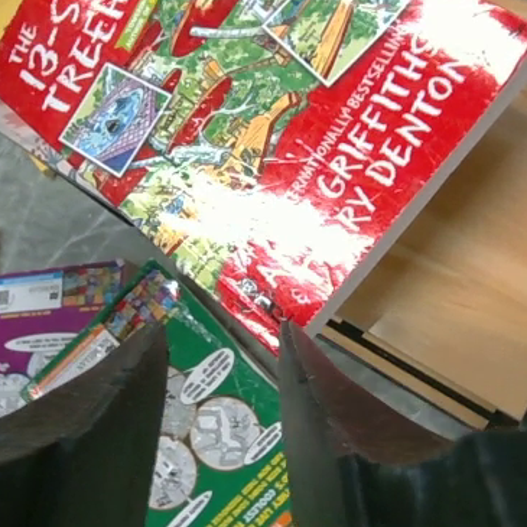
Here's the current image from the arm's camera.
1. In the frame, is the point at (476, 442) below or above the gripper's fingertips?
Below.
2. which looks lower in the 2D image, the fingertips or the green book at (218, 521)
The green book at (218, 521).
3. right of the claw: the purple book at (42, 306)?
nope
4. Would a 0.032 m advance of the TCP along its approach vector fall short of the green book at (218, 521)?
nope
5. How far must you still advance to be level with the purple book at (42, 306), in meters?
Approximately 0.175 m.
